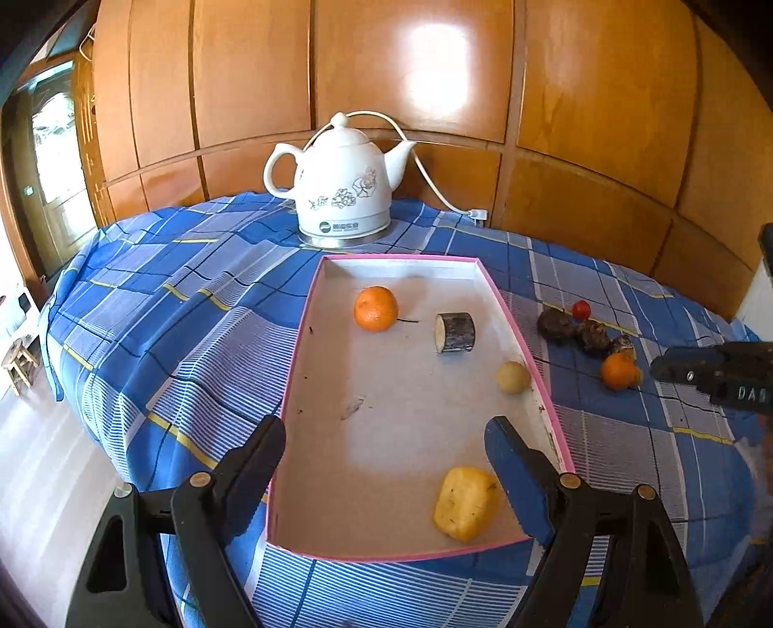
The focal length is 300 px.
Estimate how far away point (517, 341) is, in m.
0.241
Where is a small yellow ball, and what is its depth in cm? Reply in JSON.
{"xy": [513, 377], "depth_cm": 21.8}
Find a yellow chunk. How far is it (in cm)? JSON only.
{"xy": [465, 503], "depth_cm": 14.3}
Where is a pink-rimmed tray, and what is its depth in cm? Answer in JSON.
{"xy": [309, 348], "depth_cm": 25.5}
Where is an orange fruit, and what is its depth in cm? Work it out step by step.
Position in the image: (376, 308)
Endpoints: (376, 286), (376, 332)
Size in pixels = 332 - 286 = 46 px
Physical size ≈ 4.1 cm
Depth = focal length × physical size / size in pixels = 300 × 4.1 / 46 = 26.7 cm
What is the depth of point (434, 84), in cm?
37.5
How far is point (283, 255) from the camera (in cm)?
39.6
